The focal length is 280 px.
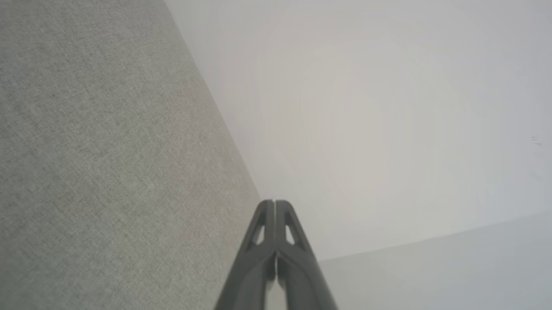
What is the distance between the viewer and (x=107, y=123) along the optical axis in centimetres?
22.6

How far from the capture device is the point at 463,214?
73.4 centimetres

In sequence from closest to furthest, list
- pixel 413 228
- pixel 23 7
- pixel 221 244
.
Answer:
pixel 23 7 < pixel 221 244 < pixel 413 228

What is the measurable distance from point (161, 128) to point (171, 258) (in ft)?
0.438

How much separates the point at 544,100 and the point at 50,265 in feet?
2.689

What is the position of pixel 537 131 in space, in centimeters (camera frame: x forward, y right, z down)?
(58.6, 57.1, -5.3)

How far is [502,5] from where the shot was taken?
52.4 centimetres

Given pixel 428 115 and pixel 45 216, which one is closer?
pixel 45 216

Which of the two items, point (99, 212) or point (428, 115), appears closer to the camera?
point (99, 212)

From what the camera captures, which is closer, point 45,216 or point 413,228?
point 45,216

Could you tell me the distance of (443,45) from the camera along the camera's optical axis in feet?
1.850

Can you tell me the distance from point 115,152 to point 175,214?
0.263 ft

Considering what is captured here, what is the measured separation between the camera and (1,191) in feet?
0.471

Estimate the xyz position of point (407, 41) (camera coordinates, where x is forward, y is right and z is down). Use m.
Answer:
(0.567, 0.268, -0.233)

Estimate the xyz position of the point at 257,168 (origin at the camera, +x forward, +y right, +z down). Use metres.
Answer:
(0.750, -0.052, 0.038)

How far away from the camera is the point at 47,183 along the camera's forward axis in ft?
0.546

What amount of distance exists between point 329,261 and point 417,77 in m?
0.592

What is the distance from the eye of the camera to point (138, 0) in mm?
348

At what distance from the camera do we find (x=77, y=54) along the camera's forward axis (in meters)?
0.221

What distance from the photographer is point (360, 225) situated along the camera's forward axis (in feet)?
2.588

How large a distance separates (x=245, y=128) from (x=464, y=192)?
593 mm

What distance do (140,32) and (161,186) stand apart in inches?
7.60

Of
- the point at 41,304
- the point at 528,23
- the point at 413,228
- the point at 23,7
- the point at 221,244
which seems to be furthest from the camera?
the point at 413,228
